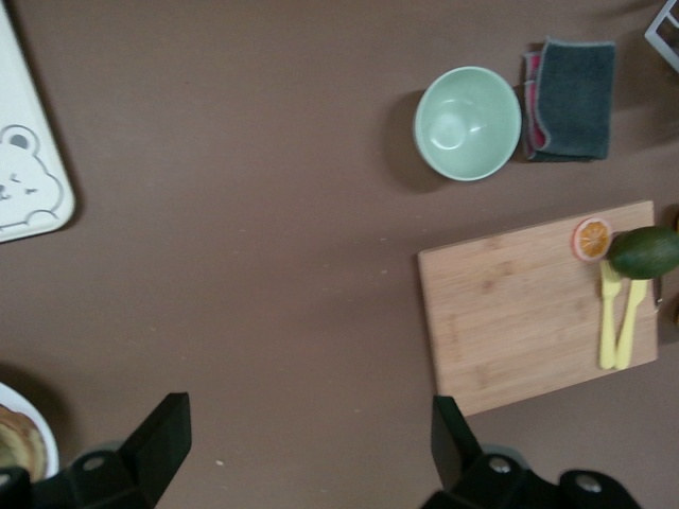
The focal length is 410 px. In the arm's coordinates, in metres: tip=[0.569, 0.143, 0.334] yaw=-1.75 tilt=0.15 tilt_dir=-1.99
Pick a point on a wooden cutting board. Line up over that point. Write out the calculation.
Wooden cutting board: at (512, 302)
Where the gripper would land: (289, 264)
Offset right in the image: about 0.287 m
Offset up in the image: about -0.060 m
Image right, in the arm's axes = (cos(yaw), sin(yaw)) = (cos(-1.75), sin(-1.75)) = (-0.178, -0.984)
Image up, in the arm's axes = (-sin(yaw), cos(yaw)) = (0.984, -0.178)
Move = offset right * image right + offset up * image up = 0.287 * (-0.178, -0.984) + (-0.060) * (0.984, -0.178) = (-0.110, -0.272) m
New position = tip + move = (0.569, 0.143) + (-0.110, -0.272) = (0.459, -0.129) m
Length of the move = sqrt((-0.110)^2 + (-0.272)^2) = 0.293 m
Lined up already (within 0.02 m)? 0.293 >= 0.02, so no
